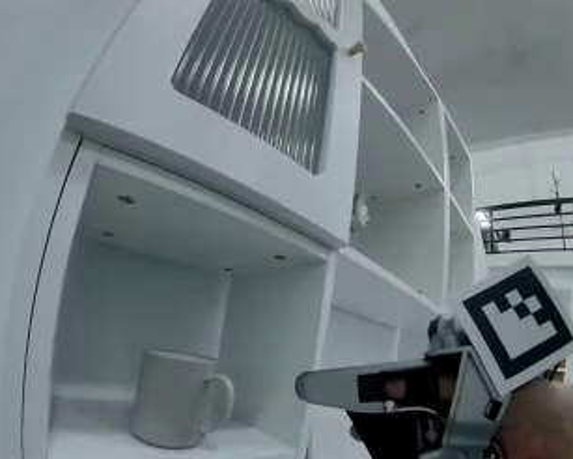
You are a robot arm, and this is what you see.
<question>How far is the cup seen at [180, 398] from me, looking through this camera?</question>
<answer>8.4 inches.</answer>
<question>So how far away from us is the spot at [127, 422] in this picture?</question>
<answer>9.4 inches.</answer>
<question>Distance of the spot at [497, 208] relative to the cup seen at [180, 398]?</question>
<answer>216.7 inches.</answer>
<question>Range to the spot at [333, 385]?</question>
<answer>6.9 inches.</answer>
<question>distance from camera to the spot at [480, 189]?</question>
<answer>182.5 inches.</answer>
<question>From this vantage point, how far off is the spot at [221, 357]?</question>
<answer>17.0 inches.</answer>
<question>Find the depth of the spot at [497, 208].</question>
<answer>170.6 inches.</answer>
